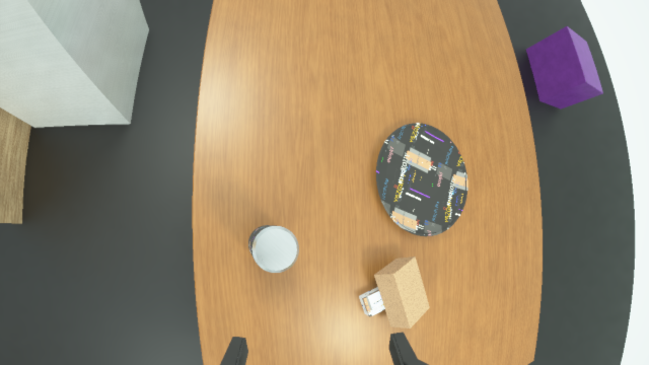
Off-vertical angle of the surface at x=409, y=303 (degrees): 67
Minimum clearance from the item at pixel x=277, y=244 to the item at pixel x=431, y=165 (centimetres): 20
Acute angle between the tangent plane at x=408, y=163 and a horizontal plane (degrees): 0
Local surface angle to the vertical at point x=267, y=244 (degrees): 90
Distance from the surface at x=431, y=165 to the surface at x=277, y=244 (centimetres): 40
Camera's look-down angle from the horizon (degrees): 71
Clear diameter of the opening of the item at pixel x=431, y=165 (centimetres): 24
